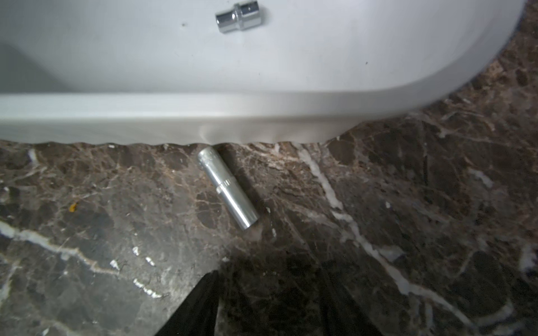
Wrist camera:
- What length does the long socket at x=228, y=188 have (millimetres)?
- 47 mm.
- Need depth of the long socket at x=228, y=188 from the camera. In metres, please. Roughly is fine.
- 0.10 m.
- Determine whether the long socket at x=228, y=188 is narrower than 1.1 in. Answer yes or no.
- Yes.
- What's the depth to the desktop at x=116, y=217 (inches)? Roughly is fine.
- 4 in.
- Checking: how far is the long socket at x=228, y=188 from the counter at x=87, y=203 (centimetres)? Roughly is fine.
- 8 cm.
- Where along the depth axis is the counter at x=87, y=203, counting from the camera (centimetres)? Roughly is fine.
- 11 cm.
